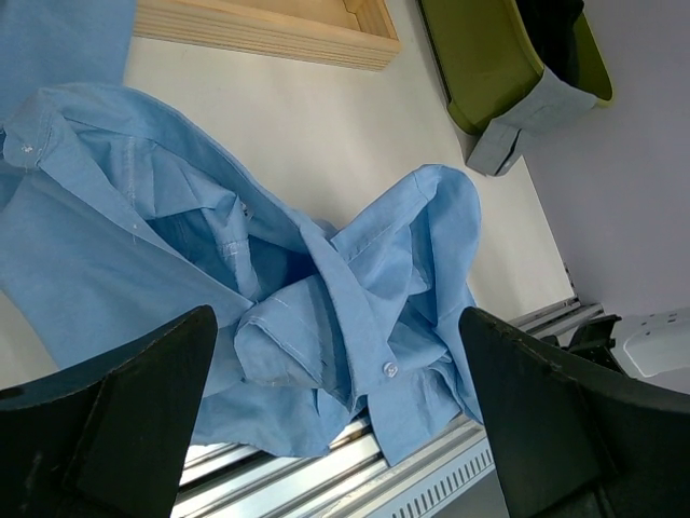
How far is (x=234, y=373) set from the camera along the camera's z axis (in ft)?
1.042

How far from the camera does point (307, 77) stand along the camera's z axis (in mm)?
550

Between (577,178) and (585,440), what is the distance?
2.847ft

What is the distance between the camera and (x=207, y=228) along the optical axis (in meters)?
0.295

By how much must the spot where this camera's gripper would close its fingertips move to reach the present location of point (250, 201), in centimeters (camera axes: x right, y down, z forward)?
(-6.9, -6.5, 16.0)

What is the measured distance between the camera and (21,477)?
2.42 inches

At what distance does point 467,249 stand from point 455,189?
0.187ft

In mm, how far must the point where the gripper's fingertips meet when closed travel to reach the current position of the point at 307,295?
157

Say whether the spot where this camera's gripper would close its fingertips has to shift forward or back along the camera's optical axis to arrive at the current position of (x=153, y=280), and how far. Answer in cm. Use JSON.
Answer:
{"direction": "forward", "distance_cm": 11.9}

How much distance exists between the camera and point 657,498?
6.2cm

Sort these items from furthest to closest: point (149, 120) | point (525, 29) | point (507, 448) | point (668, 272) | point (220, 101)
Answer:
point (668, 272)
point (525, 29)
point (220, 101)
point (149, 120)
point (507, 448)

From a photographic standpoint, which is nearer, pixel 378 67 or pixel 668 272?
pixel 378 67

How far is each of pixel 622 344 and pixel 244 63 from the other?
555 millimetres

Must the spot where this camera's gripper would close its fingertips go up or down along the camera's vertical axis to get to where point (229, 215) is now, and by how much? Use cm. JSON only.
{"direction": "up", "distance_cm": 5.3}

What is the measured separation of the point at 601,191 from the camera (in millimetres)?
786

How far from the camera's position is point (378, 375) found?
0.319m

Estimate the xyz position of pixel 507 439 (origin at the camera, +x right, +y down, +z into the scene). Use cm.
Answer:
(4.3, 4.7, 11.1)

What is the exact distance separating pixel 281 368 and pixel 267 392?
94mm

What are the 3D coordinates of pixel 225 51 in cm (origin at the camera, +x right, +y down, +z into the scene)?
(-14.1, -24.7, 48.6)

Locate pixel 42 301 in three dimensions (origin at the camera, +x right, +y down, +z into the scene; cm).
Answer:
(-19.4, 2.5, 26.5)

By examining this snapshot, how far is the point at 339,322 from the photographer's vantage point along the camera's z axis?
0.318 meters

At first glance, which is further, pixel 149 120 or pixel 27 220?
pixel 149 120

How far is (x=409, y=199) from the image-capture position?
0.363 meters

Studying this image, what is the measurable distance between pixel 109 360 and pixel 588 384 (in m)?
0.102

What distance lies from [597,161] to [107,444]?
0.904 m

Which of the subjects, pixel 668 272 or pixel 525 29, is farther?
pixel 668 272

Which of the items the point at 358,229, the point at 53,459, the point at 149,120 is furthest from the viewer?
the point at 358,229
